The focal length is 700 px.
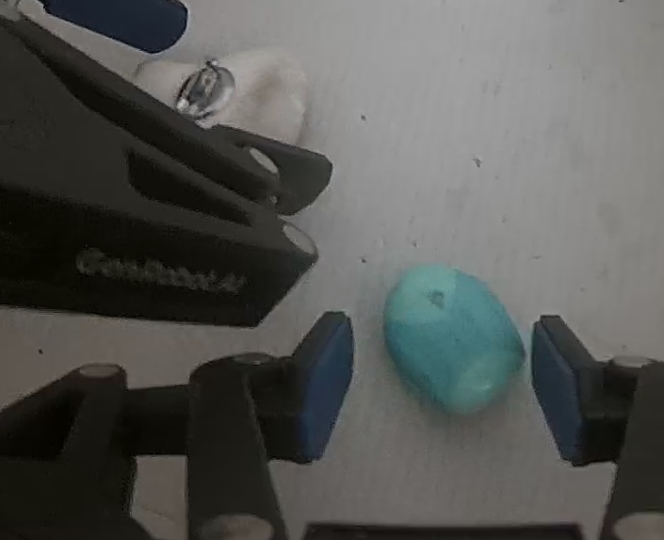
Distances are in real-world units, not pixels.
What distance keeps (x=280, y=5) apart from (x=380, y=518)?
0.543 feet

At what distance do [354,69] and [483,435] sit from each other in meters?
0.118

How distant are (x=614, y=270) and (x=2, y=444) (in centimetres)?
16.4

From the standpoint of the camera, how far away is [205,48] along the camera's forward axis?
0.226 m

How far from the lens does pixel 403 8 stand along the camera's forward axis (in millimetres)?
218

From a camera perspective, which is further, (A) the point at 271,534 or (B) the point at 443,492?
(B) the point at 443,492

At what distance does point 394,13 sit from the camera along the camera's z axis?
0.218m

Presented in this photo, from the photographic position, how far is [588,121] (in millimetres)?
199

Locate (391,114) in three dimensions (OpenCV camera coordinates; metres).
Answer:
(0.018, -0.047, 0.210)

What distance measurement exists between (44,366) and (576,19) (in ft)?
0.670

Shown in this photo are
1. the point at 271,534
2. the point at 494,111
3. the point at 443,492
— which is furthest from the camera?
the point at 494,111

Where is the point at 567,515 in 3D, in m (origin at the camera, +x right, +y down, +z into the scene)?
(0.061, 0.069, 0.175)

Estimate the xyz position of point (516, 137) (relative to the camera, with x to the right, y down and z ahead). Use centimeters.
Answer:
(5.5, -4.0, 20.2)

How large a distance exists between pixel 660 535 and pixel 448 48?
18.3 cm

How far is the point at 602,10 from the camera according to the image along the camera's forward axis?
0.206 metres

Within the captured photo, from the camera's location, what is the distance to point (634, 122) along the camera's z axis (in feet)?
0.645

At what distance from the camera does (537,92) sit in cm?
20.4

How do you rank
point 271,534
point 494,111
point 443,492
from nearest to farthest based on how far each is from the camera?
1. point 271,534
2. point 443,492
3. point 494,111

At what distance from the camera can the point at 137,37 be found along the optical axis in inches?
7.72

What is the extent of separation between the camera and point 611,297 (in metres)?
0.187

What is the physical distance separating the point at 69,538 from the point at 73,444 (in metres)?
0.020

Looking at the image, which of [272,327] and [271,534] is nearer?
[271,534]

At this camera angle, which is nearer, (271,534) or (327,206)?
(271,534)
